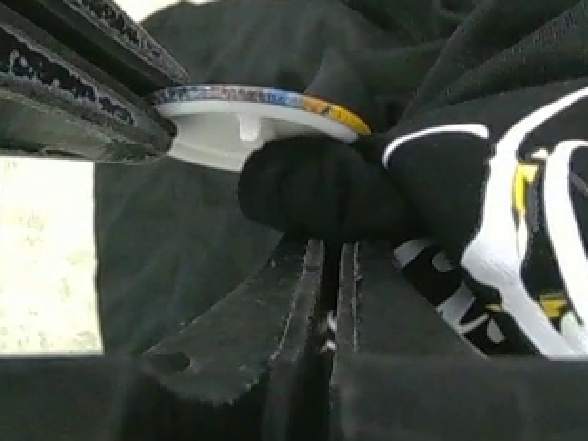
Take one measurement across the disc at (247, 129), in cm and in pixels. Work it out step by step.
True span: about 3.0 cm
Edges: (176, 125), (360, 136)
Span in pixels = sqrt((360 - 176)^2 + (136 - 125)^2) = 184 px
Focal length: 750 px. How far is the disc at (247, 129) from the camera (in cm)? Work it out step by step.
Distance from the camera = focal length * true span / span in pixels = 750 * 3.0 / 184 = 12.2 cm
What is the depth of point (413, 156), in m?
0.124
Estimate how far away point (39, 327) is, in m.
0.330
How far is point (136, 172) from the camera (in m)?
0.289
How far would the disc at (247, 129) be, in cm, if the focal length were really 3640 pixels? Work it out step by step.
Distance from the camera = focal length * true span / span in pixels = 3640 * 3.0 / 184 = 59.3 cm
